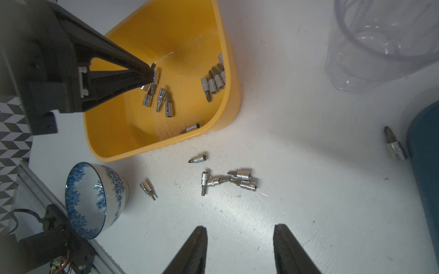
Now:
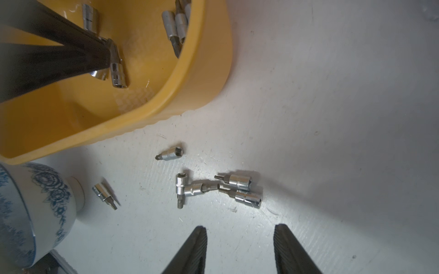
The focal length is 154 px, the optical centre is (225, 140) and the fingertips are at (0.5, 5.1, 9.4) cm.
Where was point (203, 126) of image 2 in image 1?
[221, 141]
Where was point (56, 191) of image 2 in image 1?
[118, 184]
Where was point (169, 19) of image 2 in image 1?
[205, 81]
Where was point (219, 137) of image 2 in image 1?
[231, 148]
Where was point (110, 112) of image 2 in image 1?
[159, 132]
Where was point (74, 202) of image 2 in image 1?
[125, 194]
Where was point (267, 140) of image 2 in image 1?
[260, 149]
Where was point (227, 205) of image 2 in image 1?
[235, 192]
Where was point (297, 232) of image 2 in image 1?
[279, 208]
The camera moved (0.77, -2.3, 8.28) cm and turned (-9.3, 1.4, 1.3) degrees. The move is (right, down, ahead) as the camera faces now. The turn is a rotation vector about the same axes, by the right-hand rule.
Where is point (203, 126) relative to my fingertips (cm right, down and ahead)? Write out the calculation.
Match in image 1: (221, 141)
Lens distortion: small
Corrected for the turn = (221, 141) rotated by (9.3, -1.4, -1.3) degrees = (217, 116)
Disparity in x = 217 - 203 = 14 px
Pixels from centre = 217 - 225 = -8 px
Depth = (focal length * move right - pixels from centre * move ahead) / disparity = (154 * 0.77 - (-8) * 8.28) / 14 = (118.58 - (-66.24)) / 14 = 184.82 / 14 = 13.2 cm
Right of the camera = (x - centre x) * depth / focal length = (203 - 225) * 13.2 / 154 = -1.9 cm
Down from the camera = (y - centre y) * depth / focal length = (126 - 140) * 13.2 / 154 = -1.2 cm
Offset = (right, down, depth) - fingertips = (-1.9, -1.2, 13.2) - (0.5, 5.1, 9.4) = (-2.4, -6.3, 3.8) cm
If I closed now, would that point be between the fingertips? no
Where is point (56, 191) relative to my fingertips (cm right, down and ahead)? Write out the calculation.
Match in image 1: (118, 184)
Lens distortion: small
Corrected for the turn = (118, 184) rotated by (9.3, -1.4, -1.3) degrees = (117, 161)
Disparity in x = 117 - 56 = 61 px
Pixels from centre = 117 - 225 = -108 px
Depth = (focal length * move right - pixels from centre * move ahead) / disparity = (154 * 0.77 - (-108) * 8.28) / 61 = (118.58 - (-894.24)) / 61 = 1012.82 / 61 = 16.6 cm
Right of the camera: about -18.3 cm
Down from the camera: about 5.1 cm
Offset = (right, down, depth) - fingertips = (-18.3, 5.1, 16.6) - (0.5, 5.1, 9.4) = (-18.8, 0.0, 7.2) cm
If I closed now, would that point be between the fingertips? no
